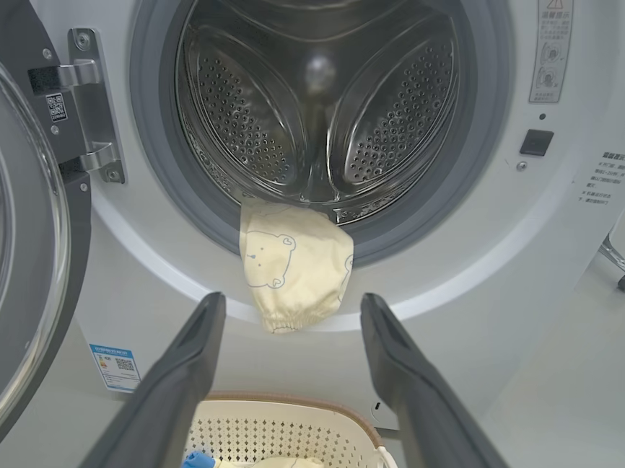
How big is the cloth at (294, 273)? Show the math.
Real size ≈ 13.7 cm
Edge pixels: (291, 330), (298, 207)
Size in pixels = √((298 - 291)² + (330 - 207)²) = 123 px
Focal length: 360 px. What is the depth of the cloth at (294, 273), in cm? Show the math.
Depth = focal length × real size / size in pixels = 360 × 13.7 / 123 = 40.1 cm
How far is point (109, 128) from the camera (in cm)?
32.7
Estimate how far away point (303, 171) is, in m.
0.38
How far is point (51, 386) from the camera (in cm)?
59.5
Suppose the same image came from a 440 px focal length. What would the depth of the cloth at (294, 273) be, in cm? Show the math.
Depth = focal length × real size / size in pixels = 440 × 13.7 / 123 = 49.0 cm
